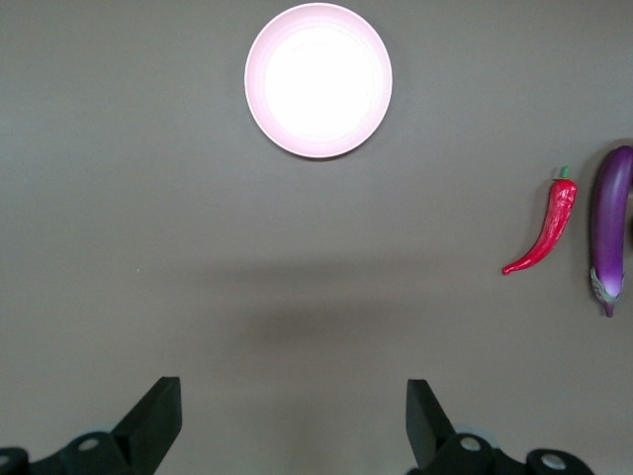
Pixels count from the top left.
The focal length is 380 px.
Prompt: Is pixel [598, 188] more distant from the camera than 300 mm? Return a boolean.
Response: true

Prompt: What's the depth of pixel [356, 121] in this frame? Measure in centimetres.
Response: It's 53.2 cm away.

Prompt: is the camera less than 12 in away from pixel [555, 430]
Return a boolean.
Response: false

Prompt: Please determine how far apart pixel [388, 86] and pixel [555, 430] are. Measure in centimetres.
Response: It comes to 60.8 cm.

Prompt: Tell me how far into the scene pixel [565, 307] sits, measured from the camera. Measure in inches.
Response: Its depth is about 23.2 in.

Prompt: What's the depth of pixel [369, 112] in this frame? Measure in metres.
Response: About 0.527 m.

